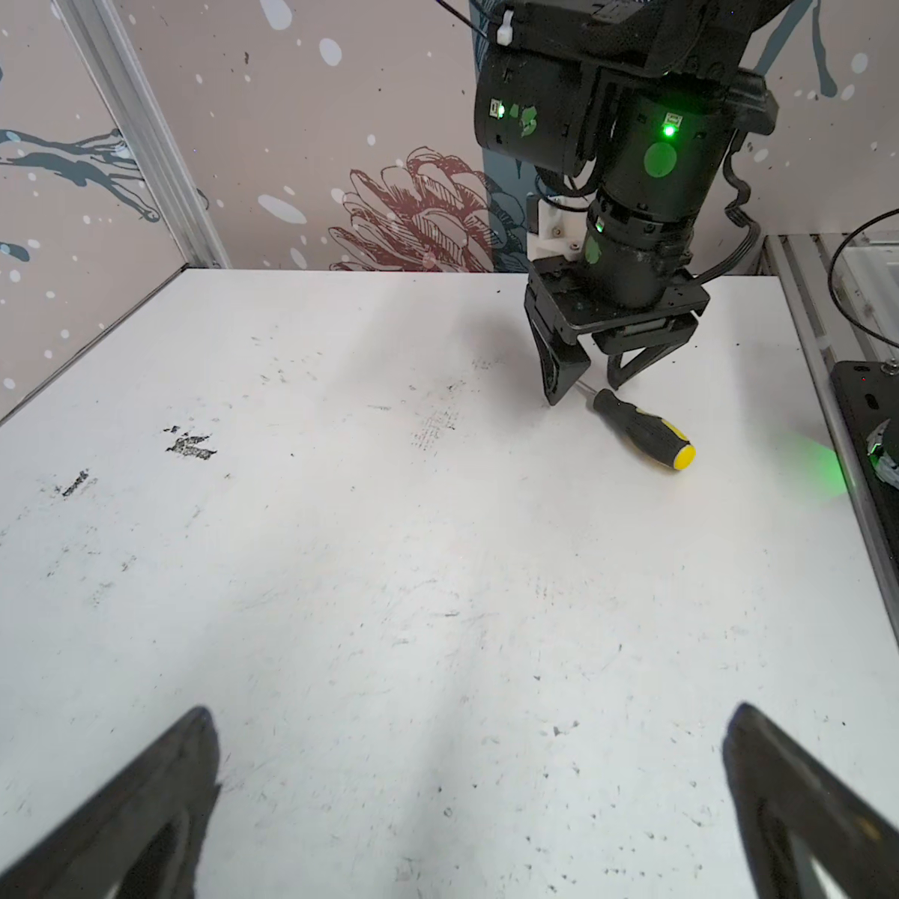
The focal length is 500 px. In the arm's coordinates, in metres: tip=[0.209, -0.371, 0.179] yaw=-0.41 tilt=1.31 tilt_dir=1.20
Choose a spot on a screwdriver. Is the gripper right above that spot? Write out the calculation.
Screwdriver: pixel (657, 438)
Going straight down, the gripper lands at: (521, 890)
Gap right in the image ≈ 0.110 m
Gap up in the image ≈ 0.214 m
Image right, in the arm's axes = (cos(yaw), sin(yaw)) = (cos(-0.41), sin(-0.41)) = (0.917, -0.399)
Image up, in the arm's axes = (-sin(yaw), cos(yaw)) = (0.399, 0.917)
Move = gap right * image right + gap up * image up = 0.110 * (0.917, -0.399) + 0.214 * (0.399, 0.917) = (0.186, 0.152) m
Target = tip + move = (0.209, -0.371) + (0.186, 0.152) = (0.395, -0.219) m
Distance to move = sqrt(0.186^2 + 0.152^2) = 0.240 m
Lined up (within 0.02 m)? 0.240 >= 0.02, so no
